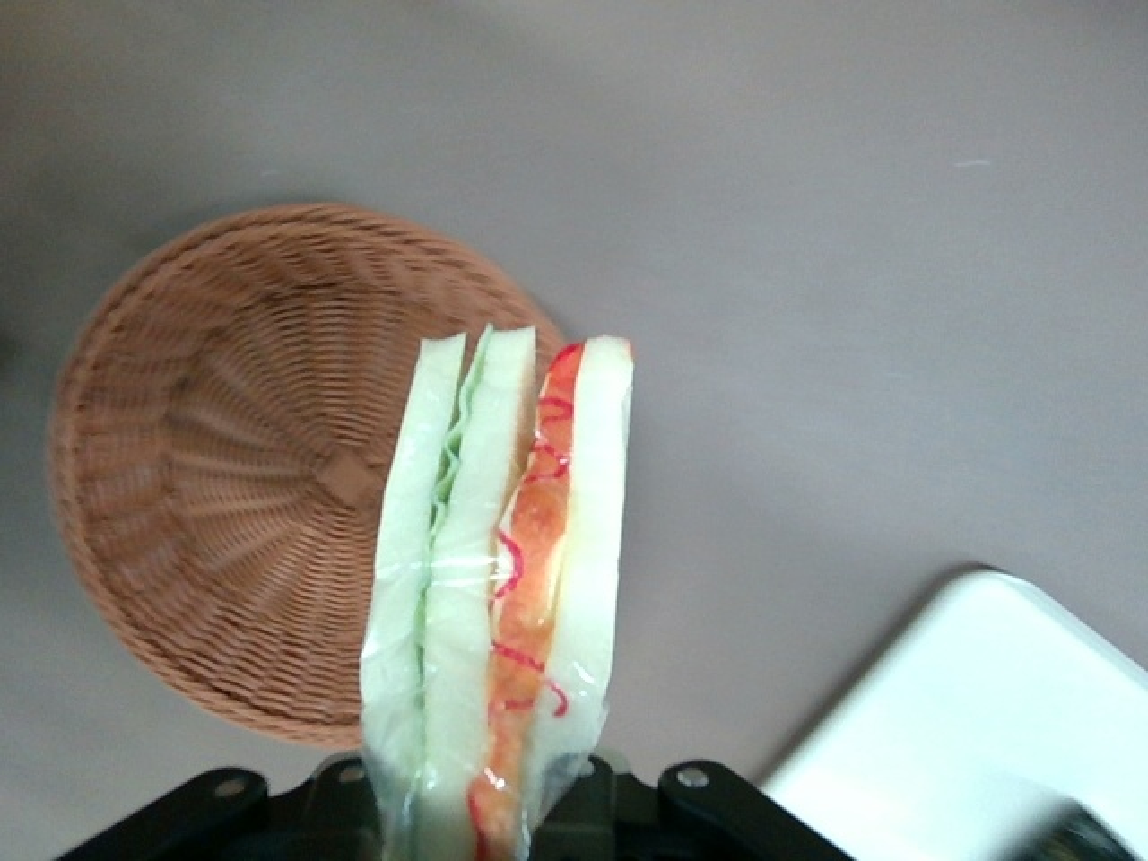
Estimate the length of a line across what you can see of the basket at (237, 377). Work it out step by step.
True size ~ 26.6 cm
Edge pixels: (153, 669), (383, 217)
Size in pixels = sqrt((383 - 153)**2 + (669 - 217)**2) = 507 px
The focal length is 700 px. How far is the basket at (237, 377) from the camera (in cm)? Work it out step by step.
Depth = focal length * true size / size in pixels = 700 * 26.6 / 507 = 36.7 cm
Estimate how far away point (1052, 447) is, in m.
0.408
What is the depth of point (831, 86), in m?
0.368
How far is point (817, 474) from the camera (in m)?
0.411
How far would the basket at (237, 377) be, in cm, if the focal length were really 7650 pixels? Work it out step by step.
Depth = focal length * true size / size in pixels = 7650 * 26.6 / 507 = 401.4 cm
